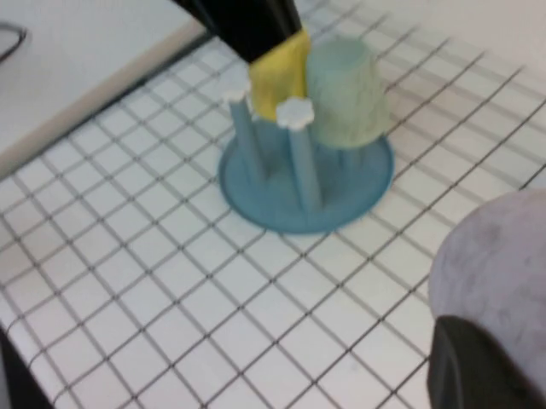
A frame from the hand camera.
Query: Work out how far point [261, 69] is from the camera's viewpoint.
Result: It's 19 inches away.
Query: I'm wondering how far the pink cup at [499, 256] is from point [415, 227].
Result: It comes to 15 inches.
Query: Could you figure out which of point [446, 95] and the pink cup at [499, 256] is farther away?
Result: It would be point [446, 95].
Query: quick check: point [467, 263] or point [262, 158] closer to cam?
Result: Point [467, 263], by the look of it.
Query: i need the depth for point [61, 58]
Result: That's 29 inches.
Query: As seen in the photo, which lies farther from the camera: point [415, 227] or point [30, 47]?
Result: Point [30, 47] lies farther out.
